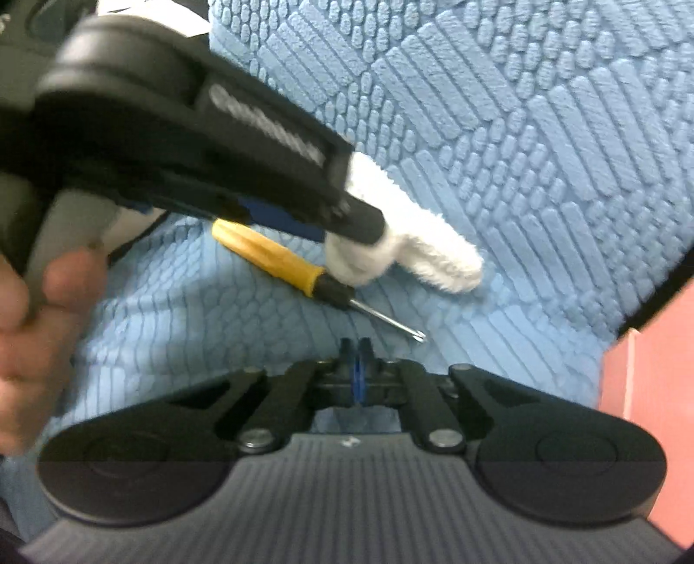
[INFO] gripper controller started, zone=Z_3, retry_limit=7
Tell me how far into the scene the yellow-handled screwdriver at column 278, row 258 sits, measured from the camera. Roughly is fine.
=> 0.19 m
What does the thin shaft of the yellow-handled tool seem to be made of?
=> Metal
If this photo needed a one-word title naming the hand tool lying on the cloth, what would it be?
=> Screwdriver
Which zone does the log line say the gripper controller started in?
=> Z_3
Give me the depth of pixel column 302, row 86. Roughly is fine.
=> 0.19 m
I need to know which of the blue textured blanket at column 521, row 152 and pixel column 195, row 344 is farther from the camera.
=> Pixel column 195, row 344
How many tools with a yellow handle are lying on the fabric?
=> Just one
